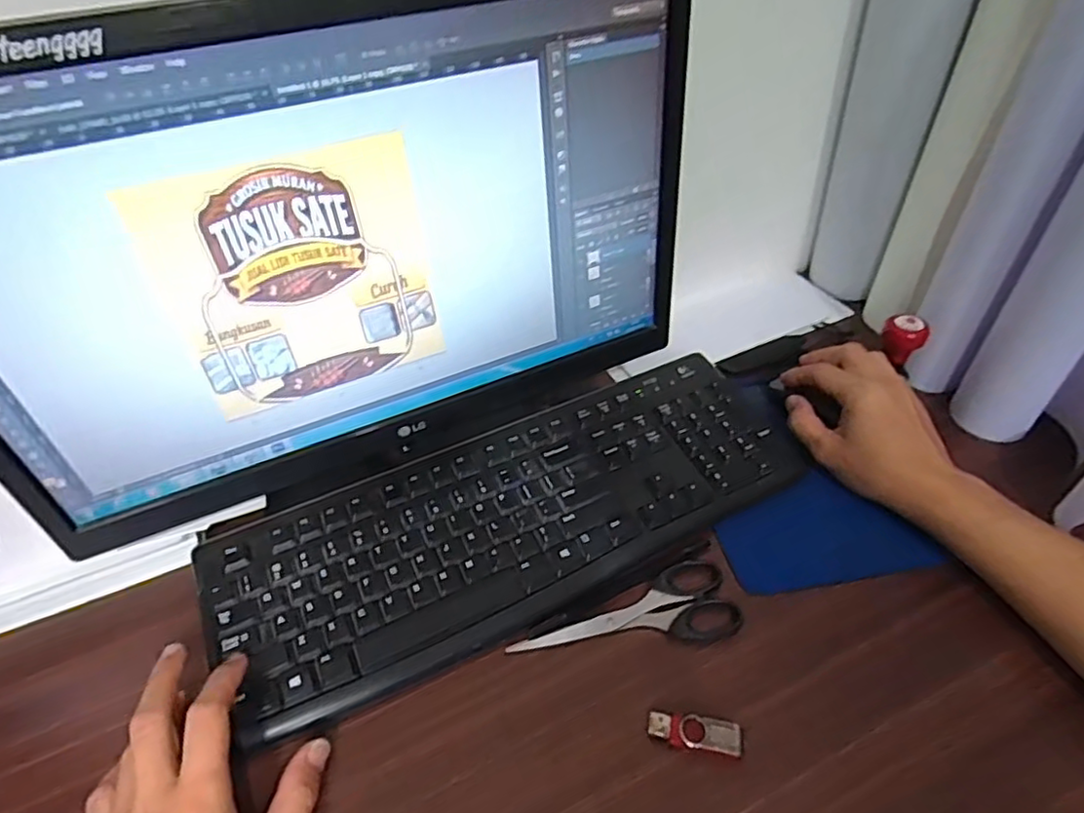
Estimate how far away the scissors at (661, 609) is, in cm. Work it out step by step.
Edge pixels: (509, 646), (735, 634)
Actual span parallel to the image plane ≈ 15.1 cm
Apparent span = √((735 - 509)² + (646 - 634)²) = 226 px
Focal length ≈ 620 px
Depth = focal length × actual span / apparent span = 620 × 15.1 / 226 = 41.4 cm
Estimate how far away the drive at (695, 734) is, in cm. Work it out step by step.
Edge pixels: (647, 724), (742, 741)
Actual span parallel to the image plane ≈ 5.6 cm
Apparent span = √((742 - 647)² + (741 - 724)²) = 97 px
Depth = focal length × actual span / apparent span = 620 × 5.6 / 97 = 35.8 cm
